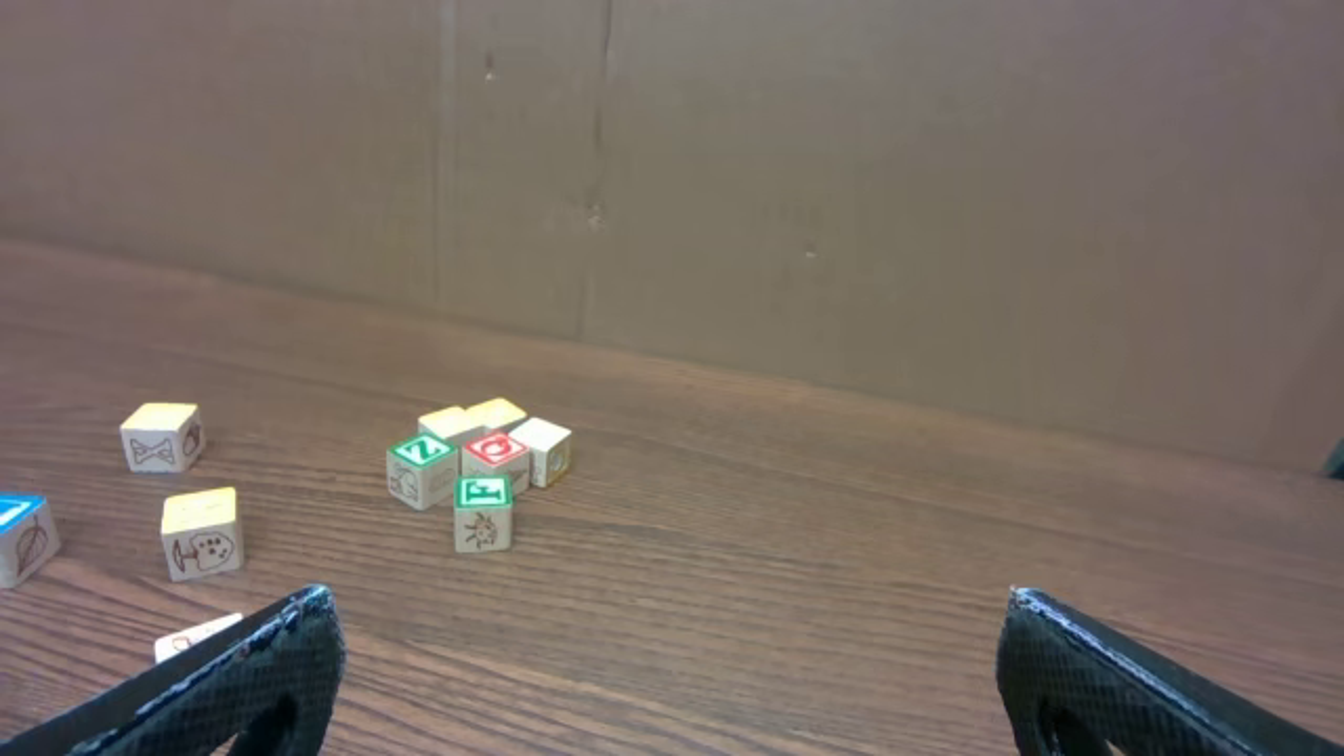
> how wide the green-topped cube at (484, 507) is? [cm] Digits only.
3.0
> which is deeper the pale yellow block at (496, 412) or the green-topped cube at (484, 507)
pale yellow block
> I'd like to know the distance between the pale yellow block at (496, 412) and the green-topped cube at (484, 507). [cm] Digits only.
10.5
